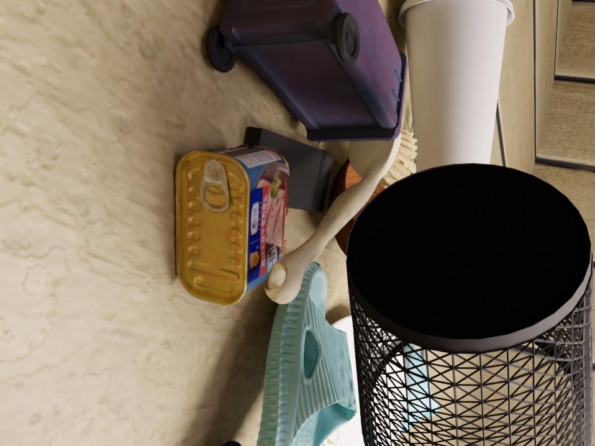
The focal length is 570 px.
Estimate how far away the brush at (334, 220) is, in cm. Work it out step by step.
Opposite edges: (379, 141), (277, 303)
Actual span across the view: about 15.7 cm
Apparent span = sqrt((379 - 277)^2 + (303 - 141)^2) = 191 px
Depth = focal length * actual span / apparent span = 570 * 15.7 / 191 = 46.9 cm
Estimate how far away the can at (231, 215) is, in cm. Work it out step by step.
Opposite edges: (231, 148), (231, 304)
Actual span across the view: about 10.5 cm
Apparent span = 304 - 148 = 156 px
Depth = focal length * actual span / apparent span = 570 * 10.5 / 156 = 38.4 cm
